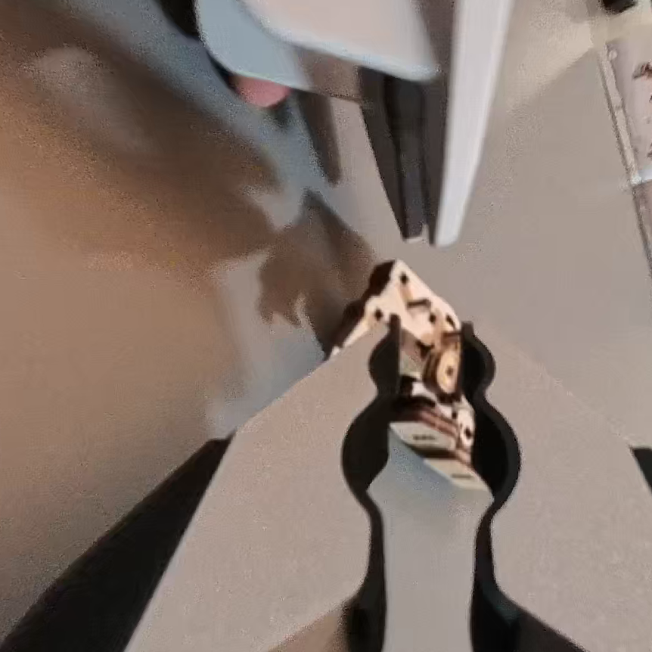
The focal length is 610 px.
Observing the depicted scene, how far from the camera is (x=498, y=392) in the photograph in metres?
0.102

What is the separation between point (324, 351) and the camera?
17.5 centimetres

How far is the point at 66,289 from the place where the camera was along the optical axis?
0.137 m

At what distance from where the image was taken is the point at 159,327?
0.482ft

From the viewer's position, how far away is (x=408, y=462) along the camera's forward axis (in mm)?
186

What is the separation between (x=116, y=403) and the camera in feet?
0.449

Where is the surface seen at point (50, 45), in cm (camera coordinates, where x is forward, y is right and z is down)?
(14.7, -5.5, -5.7)

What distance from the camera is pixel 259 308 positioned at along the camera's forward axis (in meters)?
0.165

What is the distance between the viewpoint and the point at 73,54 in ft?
0.492

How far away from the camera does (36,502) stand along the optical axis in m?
0.124
